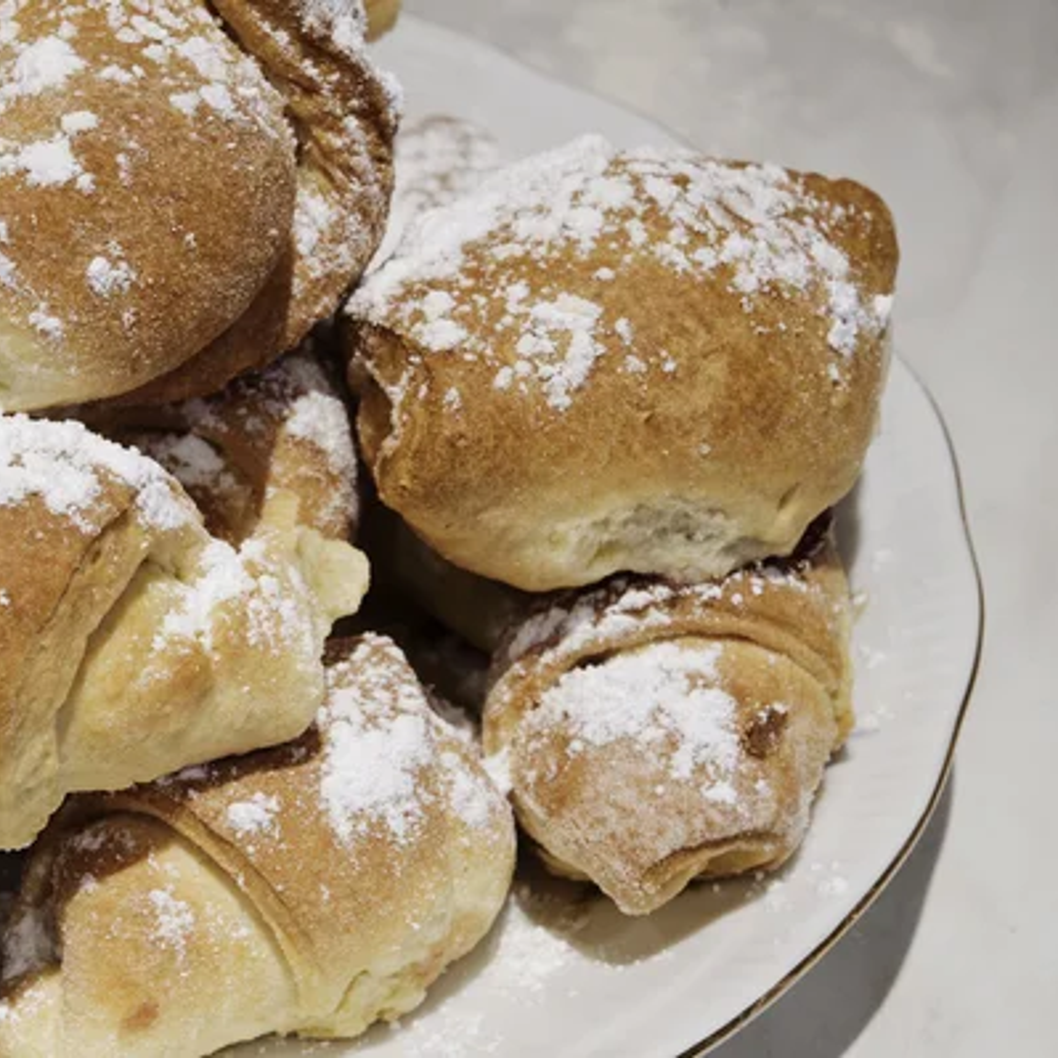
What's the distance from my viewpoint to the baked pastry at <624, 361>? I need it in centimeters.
about 34.1 centimetres

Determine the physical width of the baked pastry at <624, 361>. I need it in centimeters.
about 7.5 centimetres

